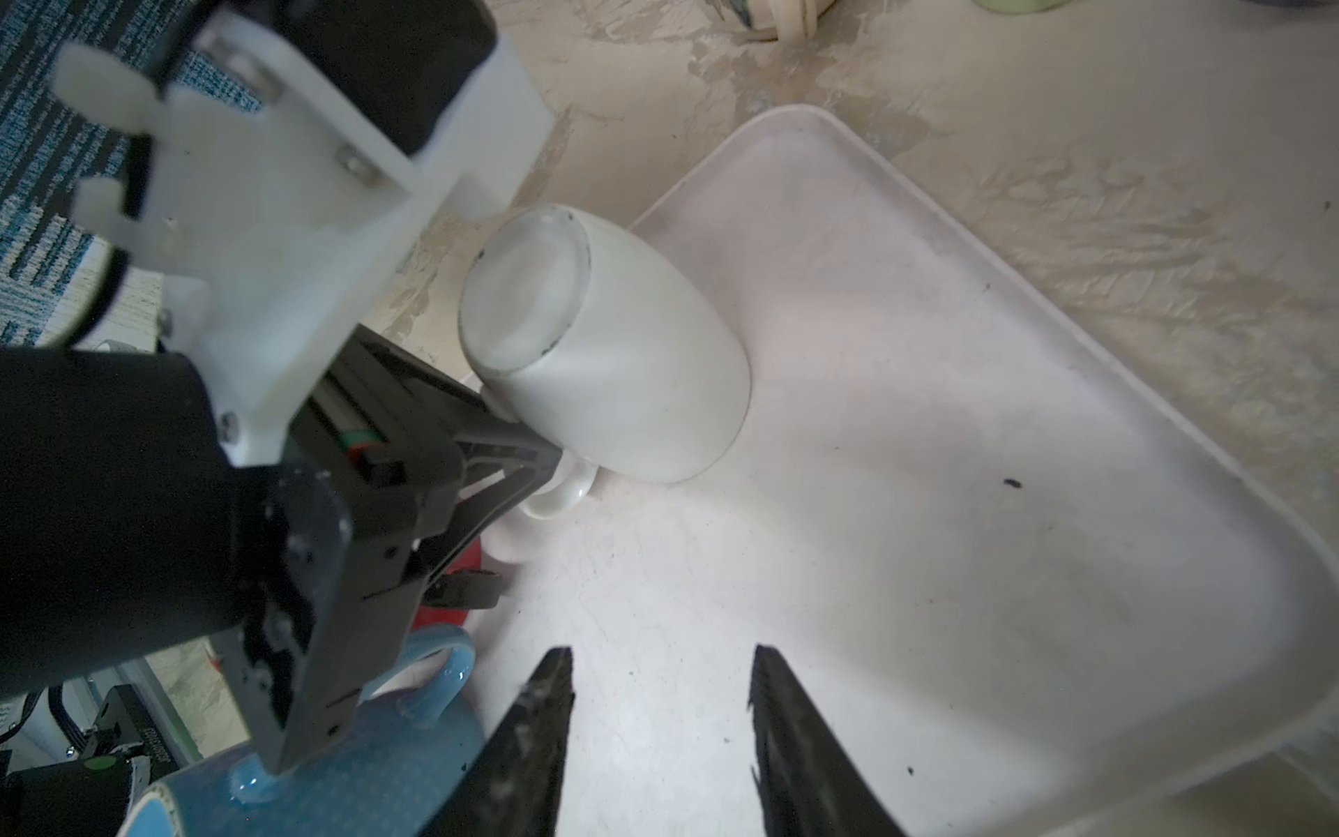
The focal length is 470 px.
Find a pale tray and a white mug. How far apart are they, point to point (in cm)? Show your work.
Pale tray: at (942, 434), depth ≈ 17.1 cm
White mug: at (609, 356), depth ≈ 14.3 cm
Offset across the image ≈ 12.0 cm
Depth offset = 17.1 − 14.3 = 2.8 cm
Straight-line distance = √(offset across the image² + depth offset²) = √(12.0² + 2.8²) = 12.3 cm
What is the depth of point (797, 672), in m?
0.172
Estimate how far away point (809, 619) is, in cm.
17.5
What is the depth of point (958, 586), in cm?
15.7
